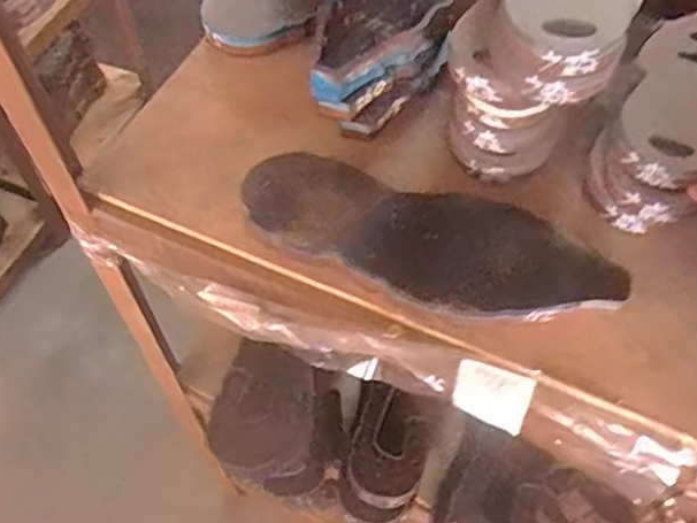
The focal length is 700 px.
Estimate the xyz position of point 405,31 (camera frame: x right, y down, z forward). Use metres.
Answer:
(0.045, -0.186, 0.579)

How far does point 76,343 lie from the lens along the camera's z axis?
61.39 inches

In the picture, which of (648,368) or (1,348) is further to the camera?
(1,348)

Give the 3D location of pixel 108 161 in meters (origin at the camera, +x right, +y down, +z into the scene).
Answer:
(-0.199, -0.083, 0.568)

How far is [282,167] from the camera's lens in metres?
0.55

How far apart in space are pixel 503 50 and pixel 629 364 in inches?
9.35

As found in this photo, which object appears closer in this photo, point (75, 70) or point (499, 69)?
point (499, 69)

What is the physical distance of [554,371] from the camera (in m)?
0.50

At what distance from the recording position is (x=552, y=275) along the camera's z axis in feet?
1.67

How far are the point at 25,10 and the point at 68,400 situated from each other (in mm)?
841

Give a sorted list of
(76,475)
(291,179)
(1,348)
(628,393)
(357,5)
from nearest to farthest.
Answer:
(628,393), (291,179), (357,5), (76,475), (1,348)

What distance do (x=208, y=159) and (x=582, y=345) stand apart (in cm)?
32.6

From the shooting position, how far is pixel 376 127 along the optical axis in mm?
609

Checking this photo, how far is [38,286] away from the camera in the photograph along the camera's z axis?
1544 mm

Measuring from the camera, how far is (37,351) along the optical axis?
5.048 ft

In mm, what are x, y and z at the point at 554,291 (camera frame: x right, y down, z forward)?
(143, 21, 502)

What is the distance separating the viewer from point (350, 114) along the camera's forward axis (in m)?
0.58

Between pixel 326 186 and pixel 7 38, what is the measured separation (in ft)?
3.94

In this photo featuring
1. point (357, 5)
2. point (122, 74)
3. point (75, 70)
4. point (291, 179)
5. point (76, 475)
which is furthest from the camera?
point (122, 74)

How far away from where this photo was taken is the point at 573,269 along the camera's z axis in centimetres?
50.9

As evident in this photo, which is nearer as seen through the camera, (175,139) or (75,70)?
(175,139)

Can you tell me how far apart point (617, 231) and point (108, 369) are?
1293 millimetres

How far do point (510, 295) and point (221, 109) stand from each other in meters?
0.30
